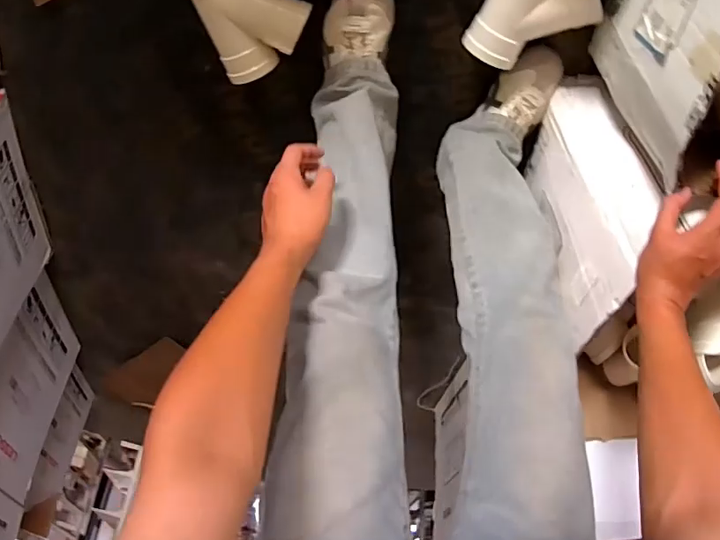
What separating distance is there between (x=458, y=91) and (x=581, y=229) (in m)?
0.330

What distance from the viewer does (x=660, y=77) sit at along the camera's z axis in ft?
1.527

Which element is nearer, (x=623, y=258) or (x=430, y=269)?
(x=623, y=258)

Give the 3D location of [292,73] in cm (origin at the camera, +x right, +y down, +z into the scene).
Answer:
(-10.9, -31.2, 82.0)

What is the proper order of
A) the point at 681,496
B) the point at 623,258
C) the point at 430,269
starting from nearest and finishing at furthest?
the point at 681,496, the point at 623,258, the point at 430,269

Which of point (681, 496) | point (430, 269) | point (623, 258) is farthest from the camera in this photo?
point (430, 269)

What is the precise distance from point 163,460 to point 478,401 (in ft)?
1.115

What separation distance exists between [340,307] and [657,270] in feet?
1.018

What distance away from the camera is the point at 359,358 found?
49.8 cm

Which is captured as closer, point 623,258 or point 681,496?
point 681,496

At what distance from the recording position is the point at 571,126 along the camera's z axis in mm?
699

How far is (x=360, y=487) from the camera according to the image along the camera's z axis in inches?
18.15

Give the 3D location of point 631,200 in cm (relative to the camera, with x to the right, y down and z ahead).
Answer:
(31.3, -7.1, 56.6)

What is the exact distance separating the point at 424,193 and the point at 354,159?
0.397m

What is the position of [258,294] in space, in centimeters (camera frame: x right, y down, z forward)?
(-8.6, 2.2, 45.4)

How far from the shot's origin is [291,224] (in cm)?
51.5

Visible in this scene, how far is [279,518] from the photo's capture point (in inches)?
17.99

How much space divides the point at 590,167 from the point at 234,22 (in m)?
0.519

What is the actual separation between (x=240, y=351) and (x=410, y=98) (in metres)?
0.611

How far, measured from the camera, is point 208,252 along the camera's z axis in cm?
123.8

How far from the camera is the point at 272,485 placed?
0.483 m

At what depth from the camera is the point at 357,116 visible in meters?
0.676
